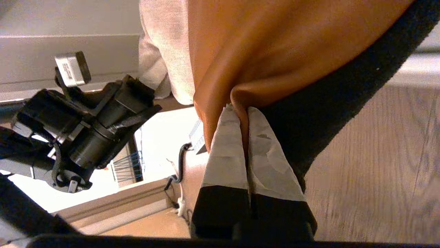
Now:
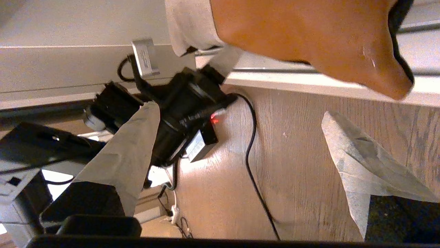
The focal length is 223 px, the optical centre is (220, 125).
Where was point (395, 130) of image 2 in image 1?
[411, 117]
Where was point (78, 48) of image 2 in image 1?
[81, 37]
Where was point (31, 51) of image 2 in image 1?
[34, 39]
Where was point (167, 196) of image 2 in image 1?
[173, 188]
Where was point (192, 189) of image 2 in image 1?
[197, 181]
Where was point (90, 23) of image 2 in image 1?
[93, 11]
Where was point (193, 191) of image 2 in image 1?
[199, 183]
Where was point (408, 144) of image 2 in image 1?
[425, 131]
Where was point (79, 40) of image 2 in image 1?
[82, 28]
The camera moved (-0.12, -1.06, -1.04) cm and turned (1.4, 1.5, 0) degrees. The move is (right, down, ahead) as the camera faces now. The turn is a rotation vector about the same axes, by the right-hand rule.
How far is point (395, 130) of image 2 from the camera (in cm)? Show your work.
In image 1: (411, 117)
Lens distortion: small
With the camera's turn undone = (411, 117) rotated by (-1.4, -1.5, 0) degrees = (401, 123)
Disparity in y = 123 - 130 = -7 px, too small to triangulate
Depth ≈ 29.7 cm
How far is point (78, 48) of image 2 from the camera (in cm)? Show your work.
In image 1: (81, 37)
Lens distortion: small
With the camera's turn undone = (81, 37) rotated by (-1.4, -1.5, 0) degrees = (74, 42)
Disparity in y = 42 - 48 = -6 px, too small to triangulate
Depth ≈ 48.4 cm
